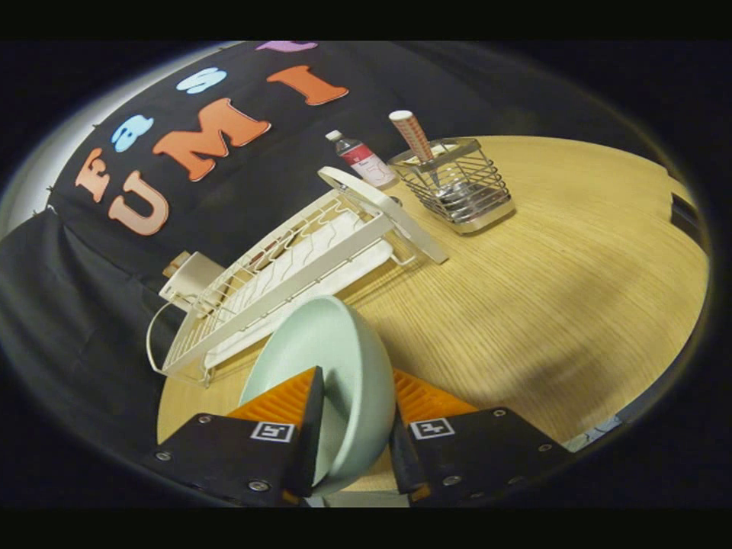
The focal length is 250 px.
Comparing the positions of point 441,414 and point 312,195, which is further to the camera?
point 312,195

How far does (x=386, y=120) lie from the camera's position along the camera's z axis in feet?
2.016

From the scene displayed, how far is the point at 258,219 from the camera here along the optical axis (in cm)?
74.5

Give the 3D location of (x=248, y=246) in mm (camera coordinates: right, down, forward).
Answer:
(-403, -115, 795)

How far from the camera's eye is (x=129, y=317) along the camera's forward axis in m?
0.651

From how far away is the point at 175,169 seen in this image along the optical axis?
57.1 centimetres

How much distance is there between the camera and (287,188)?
702 millimetres

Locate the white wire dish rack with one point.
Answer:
(295, 270)

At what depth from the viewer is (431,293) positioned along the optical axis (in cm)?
23.0

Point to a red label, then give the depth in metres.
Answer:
(361,155), 0.461 metres

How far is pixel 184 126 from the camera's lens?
0.486m

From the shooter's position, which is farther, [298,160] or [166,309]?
[166,309]

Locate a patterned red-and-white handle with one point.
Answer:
[412,136]

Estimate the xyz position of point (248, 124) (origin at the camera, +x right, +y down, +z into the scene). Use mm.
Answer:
(-328, -519, 549)

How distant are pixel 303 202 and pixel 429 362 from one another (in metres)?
0.697

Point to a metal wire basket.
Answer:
[458, 187]

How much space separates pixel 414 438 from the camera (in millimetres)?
63

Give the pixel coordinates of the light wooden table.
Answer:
(569,290)

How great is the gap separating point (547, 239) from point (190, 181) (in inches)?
35.56

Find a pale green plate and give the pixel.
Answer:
[332,351]

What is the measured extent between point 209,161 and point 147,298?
0.704 m

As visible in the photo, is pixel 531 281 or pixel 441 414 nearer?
pixel 441 414
